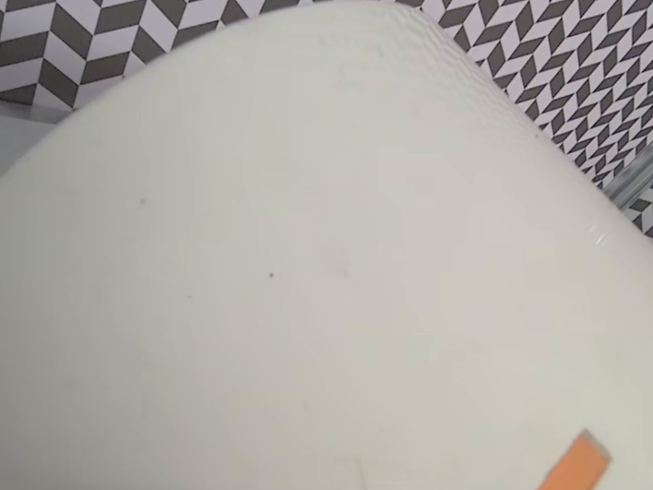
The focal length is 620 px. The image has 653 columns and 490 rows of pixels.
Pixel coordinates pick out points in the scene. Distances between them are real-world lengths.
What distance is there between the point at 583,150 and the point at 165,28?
1.766 ft

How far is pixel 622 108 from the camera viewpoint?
2.370ft

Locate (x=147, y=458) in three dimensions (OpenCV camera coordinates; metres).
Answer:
(-0.029, 0.034, 0.104)

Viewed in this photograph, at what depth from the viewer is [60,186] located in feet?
0.38

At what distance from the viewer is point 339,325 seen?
0.358 ft

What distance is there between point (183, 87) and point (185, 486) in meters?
0.07

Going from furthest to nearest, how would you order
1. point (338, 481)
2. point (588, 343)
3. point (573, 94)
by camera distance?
point (573, 94) → point (588, 343) → point (338, 481)

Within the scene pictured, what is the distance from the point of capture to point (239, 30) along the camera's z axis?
0.14m

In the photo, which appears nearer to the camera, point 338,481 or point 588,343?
point 338,481

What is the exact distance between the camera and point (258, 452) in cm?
10.1

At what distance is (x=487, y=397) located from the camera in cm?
10.8

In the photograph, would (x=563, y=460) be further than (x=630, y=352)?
No

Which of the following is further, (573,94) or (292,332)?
(573,94)

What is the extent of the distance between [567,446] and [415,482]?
0.03 m

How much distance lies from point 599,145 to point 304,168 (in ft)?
2.41

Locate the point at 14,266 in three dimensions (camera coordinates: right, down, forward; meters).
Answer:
(-0.055, 0.004, 0.113)

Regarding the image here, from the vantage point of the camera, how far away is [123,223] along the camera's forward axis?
0.11 meters

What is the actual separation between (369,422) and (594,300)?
6.0 centimetres

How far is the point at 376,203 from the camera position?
123 mm

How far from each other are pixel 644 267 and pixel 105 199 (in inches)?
5.00

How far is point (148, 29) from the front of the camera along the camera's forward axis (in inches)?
17.30

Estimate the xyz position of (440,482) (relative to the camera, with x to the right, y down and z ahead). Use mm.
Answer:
(19, 37, 100)

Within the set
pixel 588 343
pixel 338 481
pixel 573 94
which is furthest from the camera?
pixel 573 94
